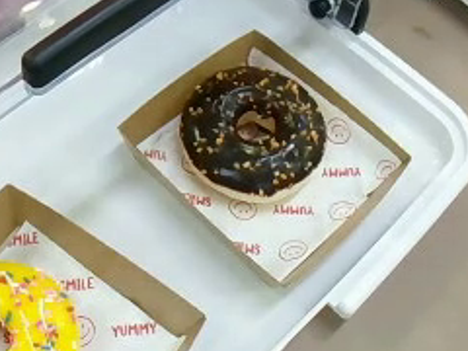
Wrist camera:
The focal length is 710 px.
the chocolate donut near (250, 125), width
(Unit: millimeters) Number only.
91
